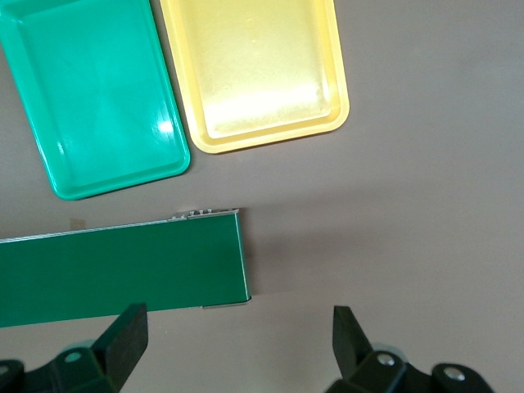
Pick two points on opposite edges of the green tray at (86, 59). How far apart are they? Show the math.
Real size ≈ 24.7 cm
Edge pixels: (24, 104), (165, 67)
Size in pixels = √((165 - 24)² + (104 - 67)²) = 146 px
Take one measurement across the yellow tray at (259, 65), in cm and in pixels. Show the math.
Real size ≈ 26.5 cm
Edge pixels: (178, 78), (339, 49)
Size in pixels = √((339 - 178)² + (78 - 49)²) = 164 px
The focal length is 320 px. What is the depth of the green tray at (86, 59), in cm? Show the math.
Depth = focal length × real size / size in pixels = 320 × 24.7 / 146 = 54.1 cm
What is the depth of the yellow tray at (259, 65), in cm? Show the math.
Depth = focal length × real size / size in pixels = 320 × 26.5 / 164 = 51.7 cm
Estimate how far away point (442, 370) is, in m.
0.10
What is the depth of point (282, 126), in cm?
54.0
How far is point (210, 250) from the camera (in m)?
0.51
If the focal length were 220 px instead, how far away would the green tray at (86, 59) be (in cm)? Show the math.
Depth = focal length × real size / size in pixels = 220 × 24.7 / 146 = 37.2 cm
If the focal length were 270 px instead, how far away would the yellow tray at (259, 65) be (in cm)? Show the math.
Depth = focal length × real size / size in pixels = 270 × 26.5 / 164 = 43.6 cm
